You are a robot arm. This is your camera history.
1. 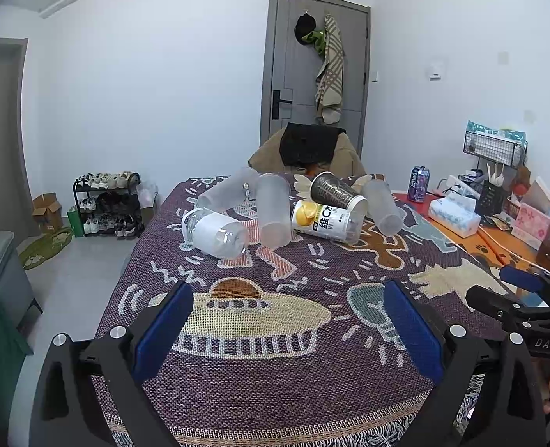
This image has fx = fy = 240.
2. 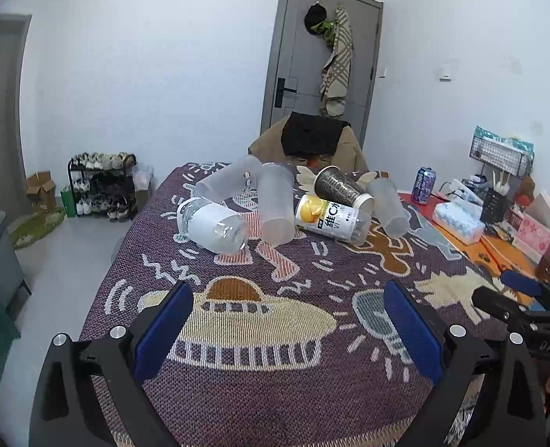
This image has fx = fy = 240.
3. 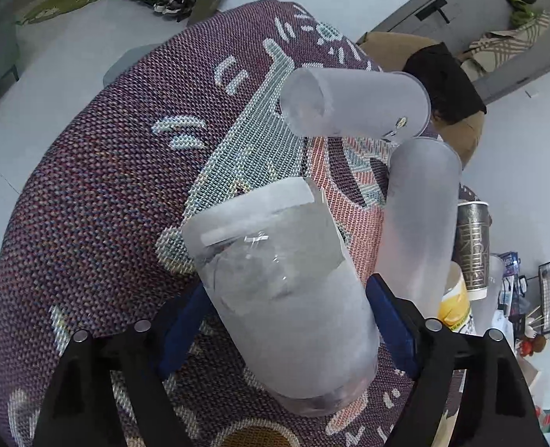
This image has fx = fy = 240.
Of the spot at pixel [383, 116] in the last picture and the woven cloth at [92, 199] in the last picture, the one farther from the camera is the spot at pixel [383, 116] in the last picture.
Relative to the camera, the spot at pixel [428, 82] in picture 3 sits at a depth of 23 in.
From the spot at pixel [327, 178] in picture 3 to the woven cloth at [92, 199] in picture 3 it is 7 in.
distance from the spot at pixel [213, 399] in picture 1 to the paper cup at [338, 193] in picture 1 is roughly 19 in
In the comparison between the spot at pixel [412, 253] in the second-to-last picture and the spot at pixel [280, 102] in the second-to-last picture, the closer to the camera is the spot at pixel [412, 253] in the second-to-last picture.
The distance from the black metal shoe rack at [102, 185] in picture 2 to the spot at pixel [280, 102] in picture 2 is 62 in.
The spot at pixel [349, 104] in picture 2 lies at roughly 69 in from the camera.
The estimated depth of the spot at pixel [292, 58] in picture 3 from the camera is 8 in.
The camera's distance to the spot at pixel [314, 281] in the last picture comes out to 3 in.
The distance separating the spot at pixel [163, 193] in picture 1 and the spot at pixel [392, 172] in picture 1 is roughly 73 in.
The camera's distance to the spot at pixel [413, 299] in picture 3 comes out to 6 in.
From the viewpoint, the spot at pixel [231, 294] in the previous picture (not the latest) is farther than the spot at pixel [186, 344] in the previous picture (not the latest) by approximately 3 in.
